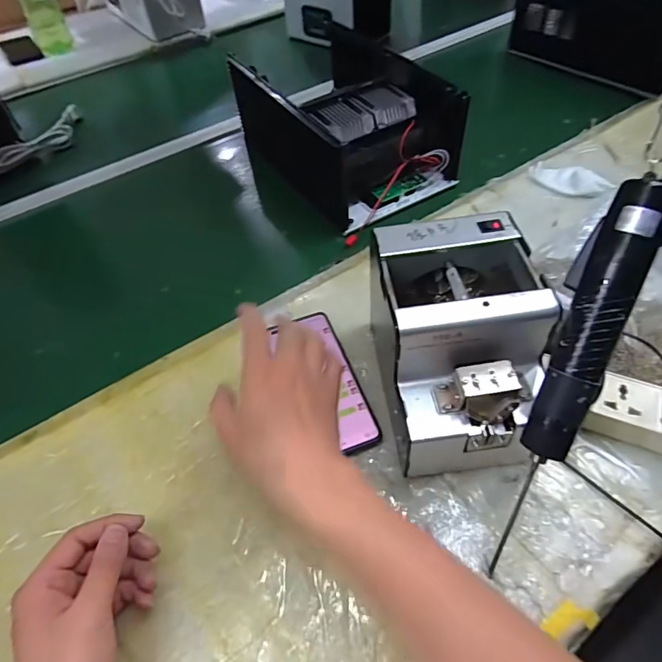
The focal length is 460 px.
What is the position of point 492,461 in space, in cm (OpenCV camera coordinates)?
(14.5, 11.7, 41.0)

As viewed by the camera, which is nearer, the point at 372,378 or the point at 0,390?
the point at 372,378

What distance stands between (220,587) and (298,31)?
1127mm

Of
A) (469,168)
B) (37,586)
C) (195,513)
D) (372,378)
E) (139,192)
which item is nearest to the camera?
(37,586)

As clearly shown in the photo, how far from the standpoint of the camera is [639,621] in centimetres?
94.3

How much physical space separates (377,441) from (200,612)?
0.651ft

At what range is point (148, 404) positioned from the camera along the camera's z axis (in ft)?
1.545

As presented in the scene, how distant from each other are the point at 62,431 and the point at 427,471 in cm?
35.7

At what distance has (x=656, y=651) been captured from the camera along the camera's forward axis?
0.919 metres

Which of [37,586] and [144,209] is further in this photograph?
[144,209]

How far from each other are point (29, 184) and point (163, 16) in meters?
0.476

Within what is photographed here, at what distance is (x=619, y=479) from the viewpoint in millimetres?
396

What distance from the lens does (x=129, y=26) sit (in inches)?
43.26

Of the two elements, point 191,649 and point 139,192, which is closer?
point 191,649

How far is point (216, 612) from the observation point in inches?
13.86

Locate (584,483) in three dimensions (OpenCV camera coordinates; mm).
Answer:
(219, 132, 396)

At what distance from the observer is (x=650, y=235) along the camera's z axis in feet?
0.951

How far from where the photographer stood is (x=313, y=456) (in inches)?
12.67

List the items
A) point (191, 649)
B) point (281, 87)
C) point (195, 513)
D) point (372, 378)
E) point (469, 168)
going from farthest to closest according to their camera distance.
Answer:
point (281, 87), point (469, 168), point (372, 378), point (195, 513), point (191, 649)

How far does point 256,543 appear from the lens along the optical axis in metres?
0.380

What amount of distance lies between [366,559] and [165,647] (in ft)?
0.593

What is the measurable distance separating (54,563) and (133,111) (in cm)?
113.7

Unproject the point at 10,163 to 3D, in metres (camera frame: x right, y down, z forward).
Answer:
(-0.545, -0.285, 0.776)
